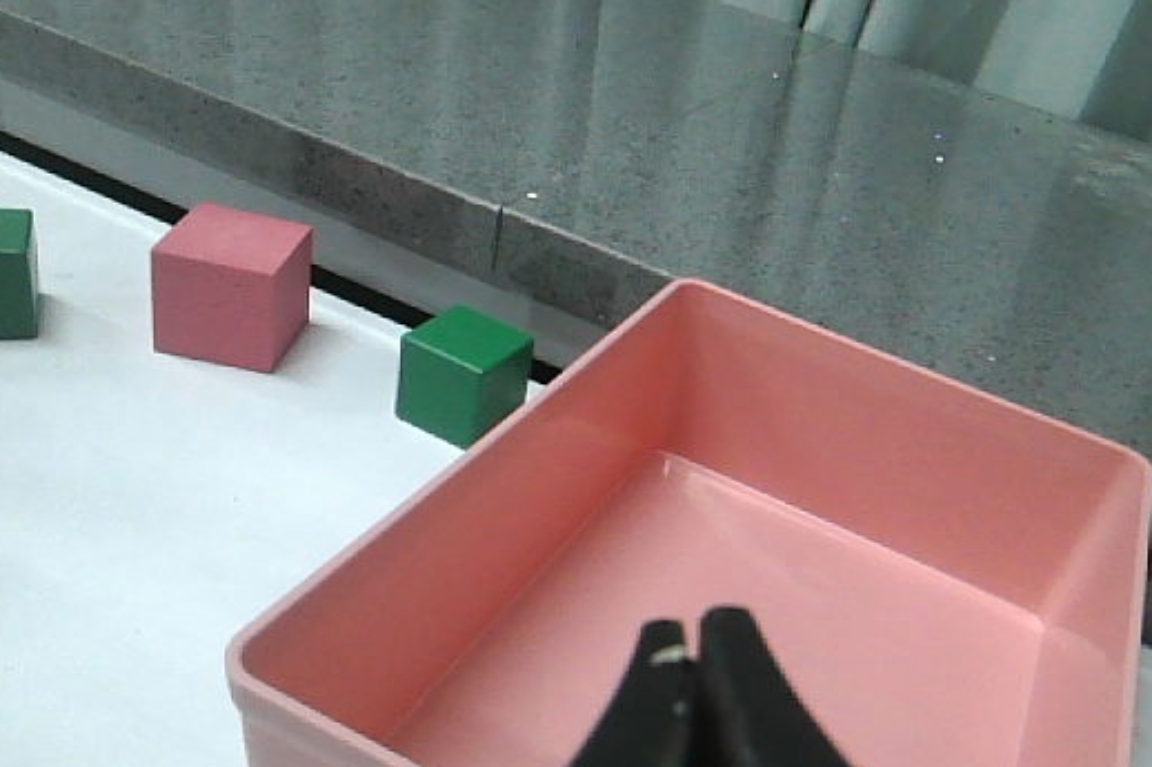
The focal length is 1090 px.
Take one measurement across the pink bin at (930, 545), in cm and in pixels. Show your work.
Real size ≈ 29.5 cm
Opposite edges: (270, 612), (1140, 620)
Size in the image = √((1140 − 270)² + (620 − 612)²) = 870 px
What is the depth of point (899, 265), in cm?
64.5
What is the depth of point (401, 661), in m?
0.385
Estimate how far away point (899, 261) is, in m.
0.652
